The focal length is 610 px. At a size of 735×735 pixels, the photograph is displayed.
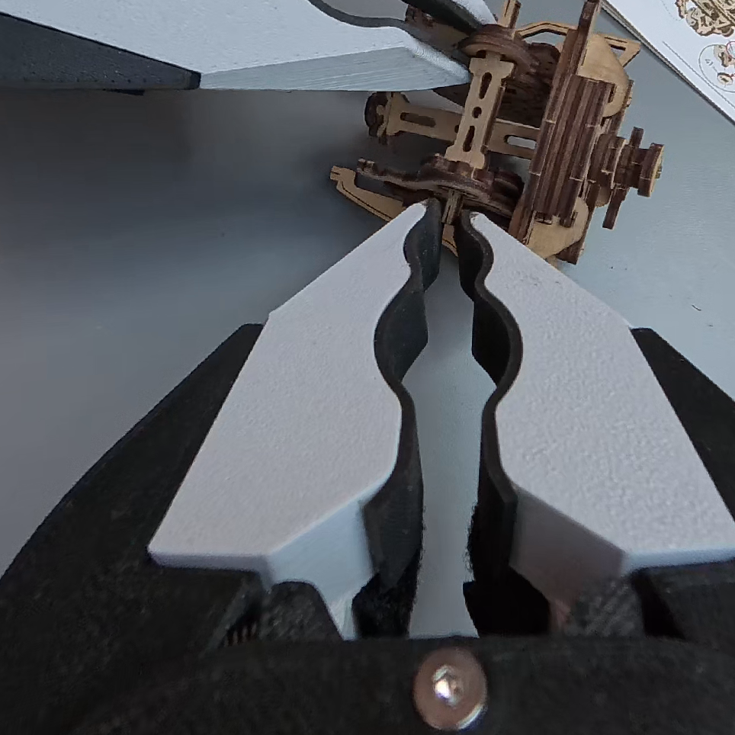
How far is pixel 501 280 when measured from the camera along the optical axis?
0.335ft

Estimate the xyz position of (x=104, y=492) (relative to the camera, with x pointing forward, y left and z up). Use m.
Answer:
(0.079, 0.029, -0.013)

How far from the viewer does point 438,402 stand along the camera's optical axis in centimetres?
17.4

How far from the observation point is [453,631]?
16.2 centimetres

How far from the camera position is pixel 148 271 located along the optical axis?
18.0 cm

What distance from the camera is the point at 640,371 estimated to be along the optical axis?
0.272 feet

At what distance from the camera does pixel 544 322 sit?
0.09 meters

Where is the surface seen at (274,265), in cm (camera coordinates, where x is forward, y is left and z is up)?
(18.2, 2.5, 3.1)

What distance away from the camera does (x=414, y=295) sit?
0.336 ft

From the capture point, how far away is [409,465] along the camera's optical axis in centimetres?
7.8

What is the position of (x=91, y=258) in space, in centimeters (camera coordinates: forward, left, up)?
(18.1, 7.4, 3.2)

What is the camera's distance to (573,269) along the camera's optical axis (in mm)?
184
